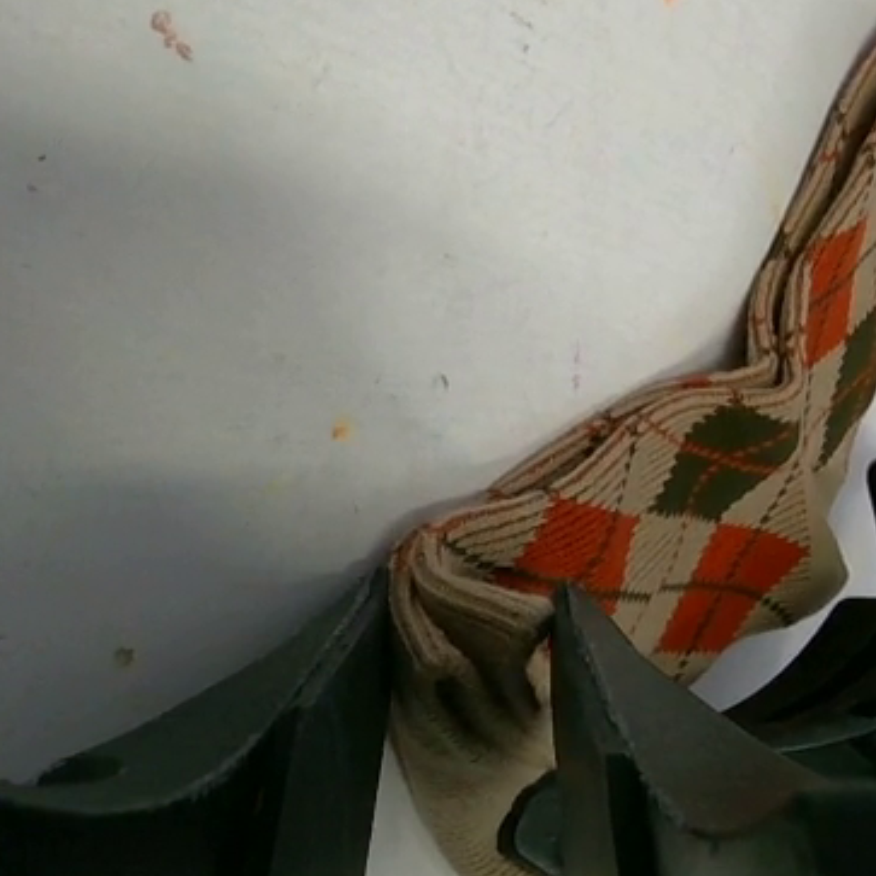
sideways alignment to the diamond sock seen at 703,505 = 49 mm right
gripper advance to level with the diamond sock seen at 703,505 = 49 mm
